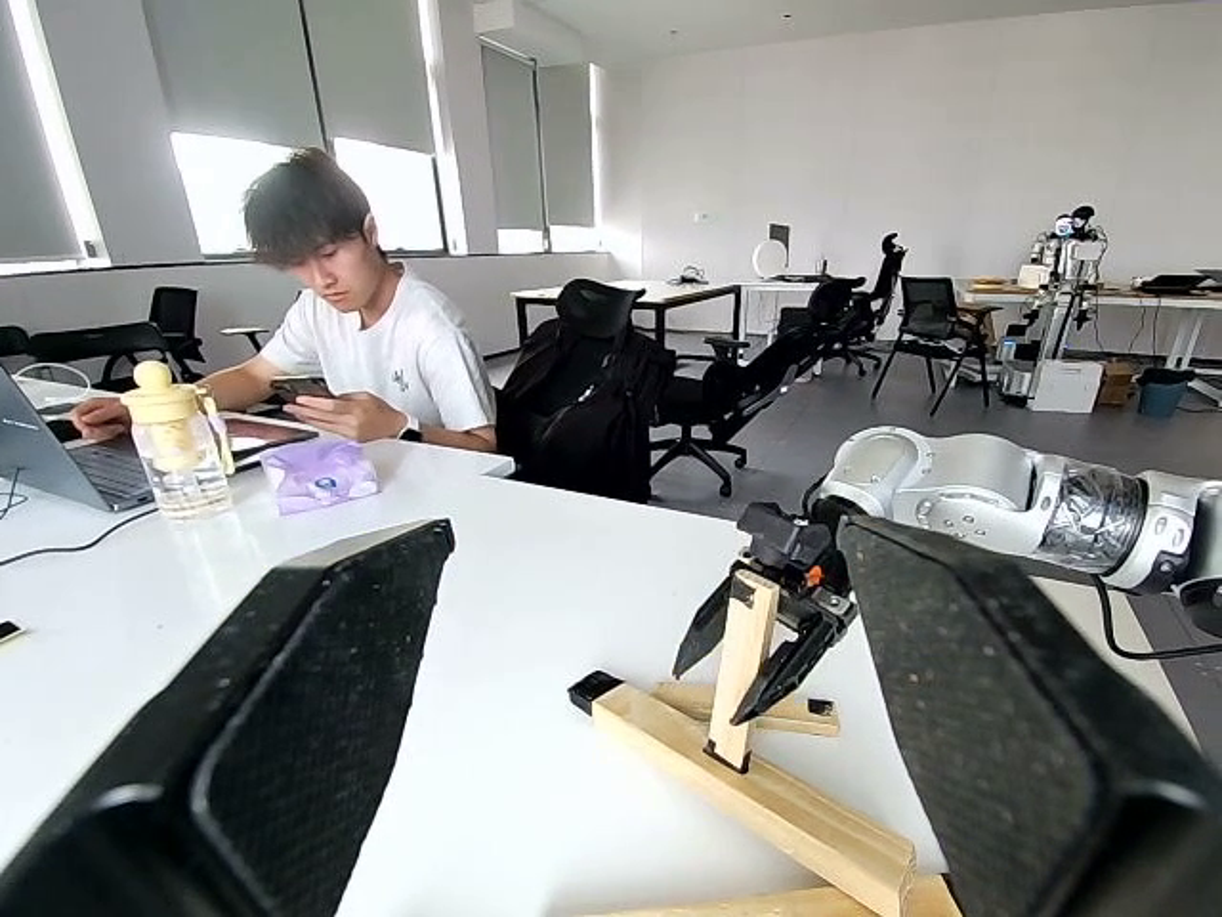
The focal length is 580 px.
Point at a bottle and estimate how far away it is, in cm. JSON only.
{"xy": [170, 426], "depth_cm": 66.1}
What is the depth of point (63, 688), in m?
0.442
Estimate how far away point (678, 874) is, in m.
0.314
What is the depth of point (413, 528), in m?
0.088
